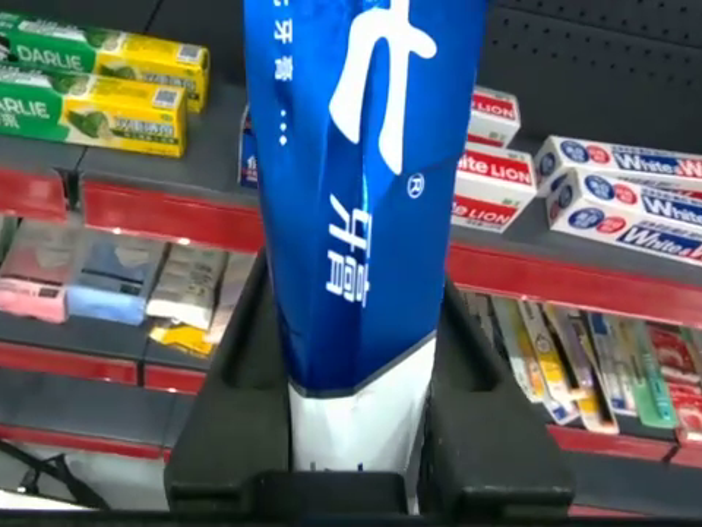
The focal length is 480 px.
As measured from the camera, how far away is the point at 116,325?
2.315ft

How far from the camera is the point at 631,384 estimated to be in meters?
0.86

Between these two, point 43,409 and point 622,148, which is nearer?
point 622,148

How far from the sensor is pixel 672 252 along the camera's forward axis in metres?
0.45

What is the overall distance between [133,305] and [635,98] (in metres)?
0.72

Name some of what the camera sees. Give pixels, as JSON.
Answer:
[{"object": "held blue toothpaste box", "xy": [356, 191]}]

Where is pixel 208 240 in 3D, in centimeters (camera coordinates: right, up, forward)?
(-11.9, 1.8, 38.5)

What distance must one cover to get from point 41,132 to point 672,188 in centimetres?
54.6

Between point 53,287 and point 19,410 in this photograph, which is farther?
point 19,410

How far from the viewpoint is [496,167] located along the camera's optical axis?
385 millimetres

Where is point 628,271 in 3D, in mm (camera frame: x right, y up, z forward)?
(231, -7, 434)

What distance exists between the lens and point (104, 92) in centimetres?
34.9

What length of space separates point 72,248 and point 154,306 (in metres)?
0.16

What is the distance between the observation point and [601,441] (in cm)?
81.2

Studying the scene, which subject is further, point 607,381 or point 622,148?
point 607,381

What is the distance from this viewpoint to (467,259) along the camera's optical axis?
412 millimetres

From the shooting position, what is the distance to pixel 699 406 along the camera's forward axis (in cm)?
86.5

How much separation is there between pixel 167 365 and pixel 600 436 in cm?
69.0
